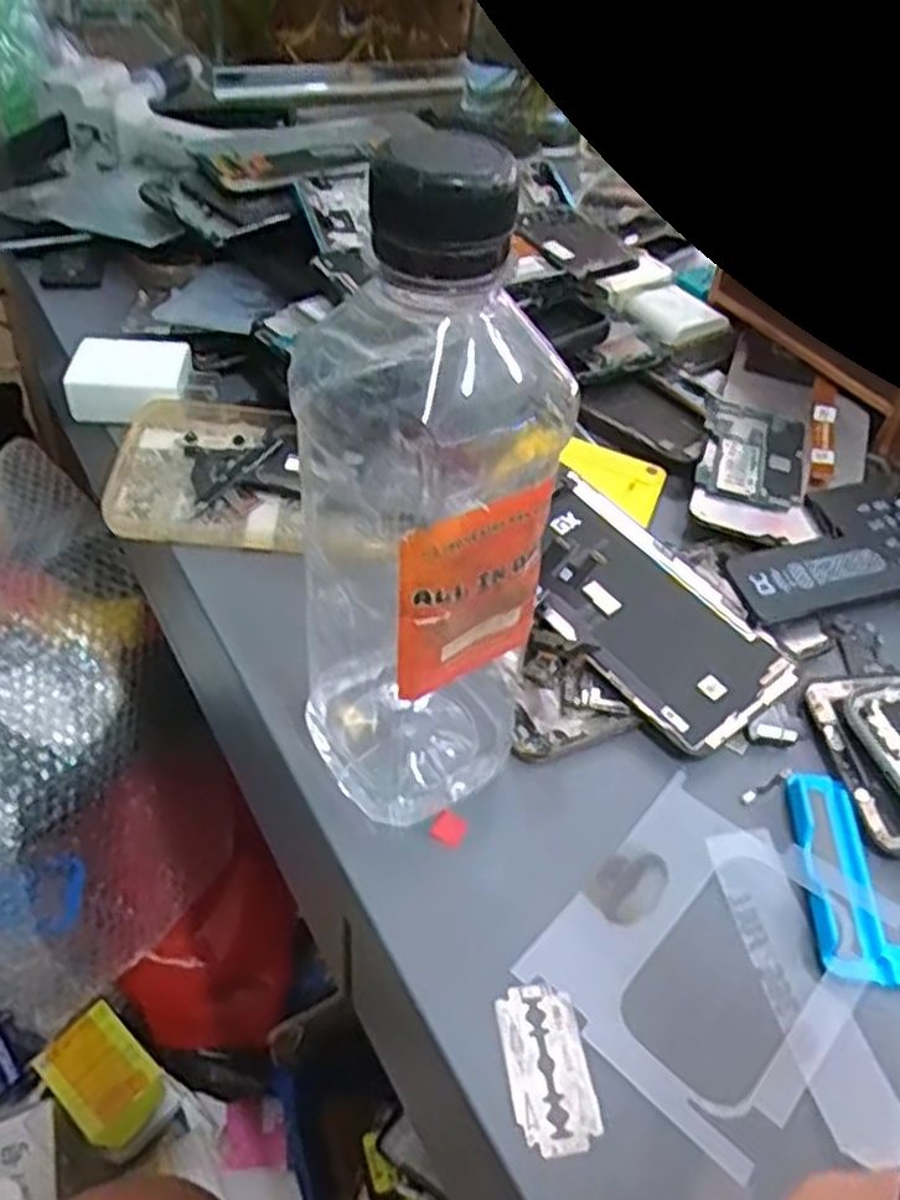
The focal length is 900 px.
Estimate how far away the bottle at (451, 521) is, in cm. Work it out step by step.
Endpoints: (434, 129), (434, 820)
Real size ≈ 18.4 cm
Apparent size = 820 - 129 = 691 px
Distance = focal length × real size / apparent size = 900 × 18.4 / 691 = 24.0 cm
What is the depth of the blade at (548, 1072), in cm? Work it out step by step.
Endpoints: (528, 985), (567, 1156)
Real size ≈ 4.8 cm
Apparent size = √((567 - 528)² + (1156 - 985)²) = 175 px
Distance = focal length × real size / apparent size = 900 × 4.8 / 175 = 24.7 cm
